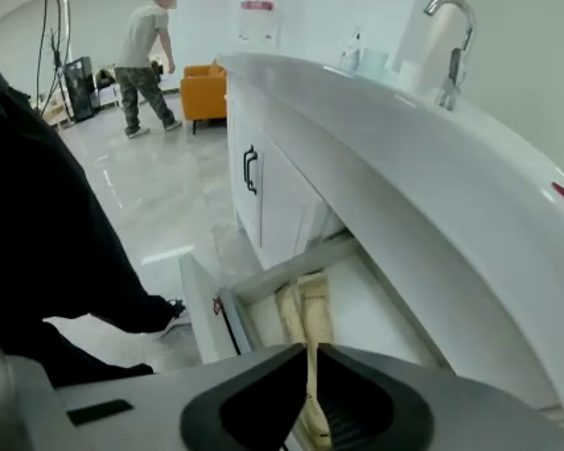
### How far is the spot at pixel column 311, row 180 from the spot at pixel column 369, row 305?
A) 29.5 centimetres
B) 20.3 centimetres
B) 20.3 centimetres

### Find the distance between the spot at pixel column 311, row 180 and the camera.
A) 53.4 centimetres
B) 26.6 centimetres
B) 26.6 centimetres

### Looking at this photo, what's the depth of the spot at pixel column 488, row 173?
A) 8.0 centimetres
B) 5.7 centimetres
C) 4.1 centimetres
B) 5.7 centimetres

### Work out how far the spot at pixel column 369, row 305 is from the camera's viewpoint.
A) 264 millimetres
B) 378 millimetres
A) 264 millimetres

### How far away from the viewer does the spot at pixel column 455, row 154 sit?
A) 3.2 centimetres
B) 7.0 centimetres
B) 7.0 centimetres

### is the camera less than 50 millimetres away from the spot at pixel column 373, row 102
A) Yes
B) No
B) No

